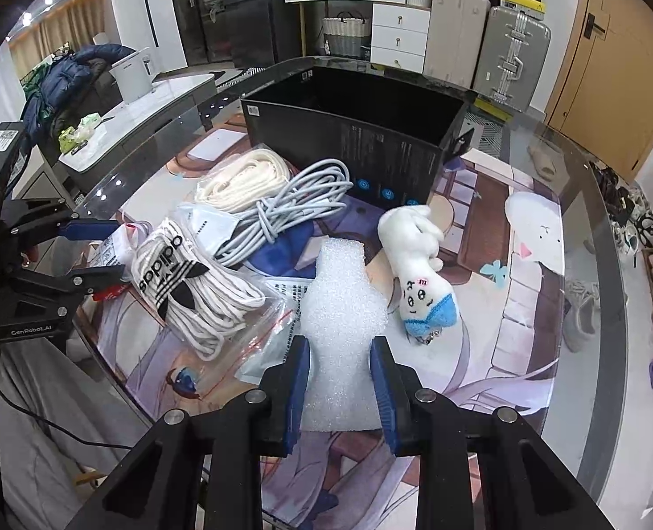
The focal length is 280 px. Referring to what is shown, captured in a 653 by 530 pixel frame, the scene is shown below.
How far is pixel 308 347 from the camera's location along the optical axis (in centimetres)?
11.3

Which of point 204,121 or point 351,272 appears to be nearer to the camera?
point 351,272

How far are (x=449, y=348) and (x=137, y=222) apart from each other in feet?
0.976

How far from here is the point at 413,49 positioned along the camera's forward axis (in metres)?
1.165

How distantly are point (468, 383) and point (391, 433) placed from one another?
0.343 ft

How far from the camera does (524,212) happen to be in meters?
0.219

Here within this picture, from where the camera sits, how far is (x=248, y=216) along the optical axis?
19.5 cm

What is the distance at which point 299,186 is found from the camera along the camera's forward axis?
18.6 centimetres

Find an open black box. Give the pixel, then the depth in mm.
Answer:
(353, 139), 180 mm

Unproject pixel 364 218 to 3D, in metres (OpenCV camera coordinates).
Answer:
(0.030, -0.037, 0.214)

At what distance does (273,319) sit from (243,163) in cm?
14.6

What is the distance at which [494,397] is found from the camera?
134mm

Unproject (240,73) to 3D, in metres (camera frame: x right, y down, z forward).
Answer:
(-0.710, -1.555, 1.737)

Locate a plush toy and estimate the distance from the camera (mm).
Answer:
(417,272), 154 mm

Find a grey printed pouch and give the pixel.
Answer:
(261, 361)

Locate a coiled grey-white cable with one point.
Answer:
[290,203]

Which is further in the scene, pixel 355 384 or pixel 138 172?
pixel 138 172

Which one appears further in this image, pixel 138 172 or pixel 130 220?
pixel 138 172

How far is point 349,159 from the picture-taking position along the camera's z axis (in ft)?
0.645

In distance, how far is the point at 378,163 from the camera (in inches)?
7.28
